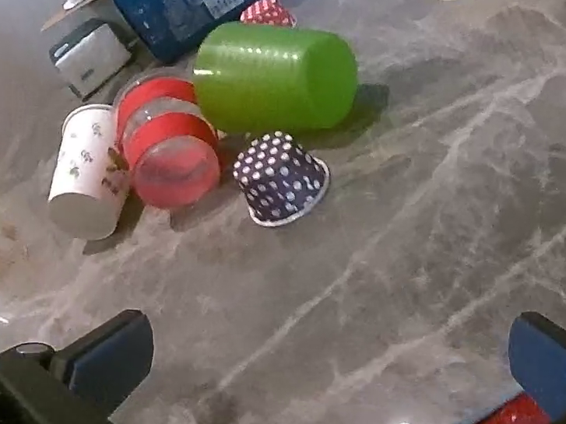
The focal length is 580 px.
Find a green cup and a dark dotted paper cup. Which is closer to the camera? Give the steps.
Green cup: at (254, 76), depth ≈ 33.2 cm
Dark dotted paper cup: at (280, 178), depth ≈ 29.8 cm
Compare the depths: 29.8 < 33.2
Closer: dark dotted paper cup
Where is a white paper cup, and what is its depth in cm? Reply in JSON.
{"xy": [89, 175], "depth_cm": 37.6}
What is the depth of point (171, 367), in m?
0.270
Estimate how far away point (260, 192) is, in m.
0.301
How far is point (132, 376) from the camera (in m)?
0.121
